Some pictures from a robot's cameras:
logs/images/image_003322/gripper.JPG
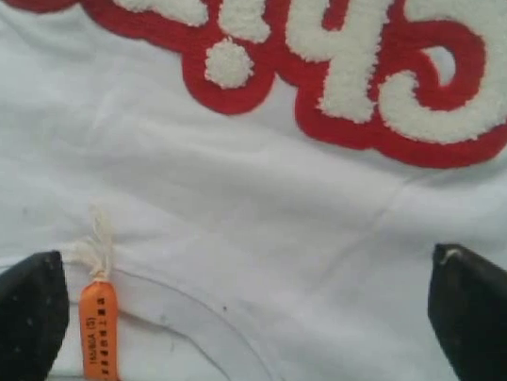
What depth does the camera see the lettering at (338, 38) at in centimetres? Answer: 18.6
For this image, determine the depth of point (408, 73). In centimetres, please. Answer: 19.1
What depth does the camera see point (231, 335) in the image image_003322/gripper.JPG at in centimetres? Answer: 20.5
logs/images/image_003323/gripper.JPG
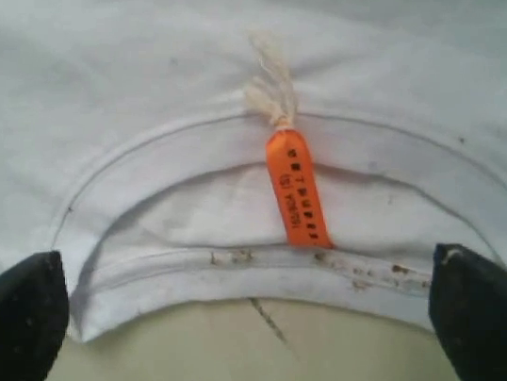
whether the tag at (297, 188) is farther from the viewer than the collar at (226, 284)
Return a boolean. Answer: false
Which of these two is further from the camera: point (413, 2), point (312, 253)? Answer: point (312, 253)
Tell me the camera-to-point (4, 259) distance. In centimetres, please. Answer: 19.2
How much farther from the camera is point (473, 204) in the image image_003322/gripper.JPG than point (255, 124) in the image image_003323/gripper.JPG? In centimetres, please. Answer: 5.4
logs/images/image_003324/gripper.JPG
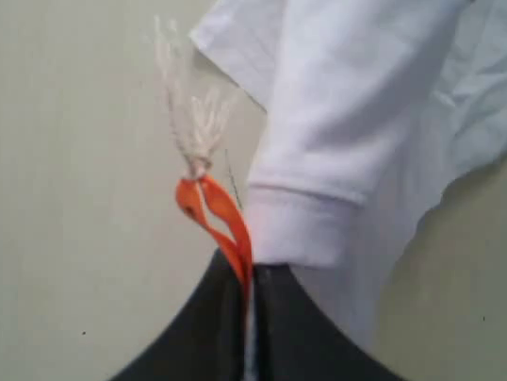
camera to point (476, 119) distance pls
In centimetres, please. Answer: 31.5
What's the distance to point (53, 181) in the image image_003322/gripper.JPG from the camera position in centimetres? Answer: 18.7
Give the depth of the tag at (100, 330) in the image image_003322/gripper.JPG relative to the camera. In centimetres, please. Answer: 18.6
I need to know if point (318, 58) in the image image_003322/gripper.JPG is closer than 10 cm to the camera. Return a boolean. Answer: false
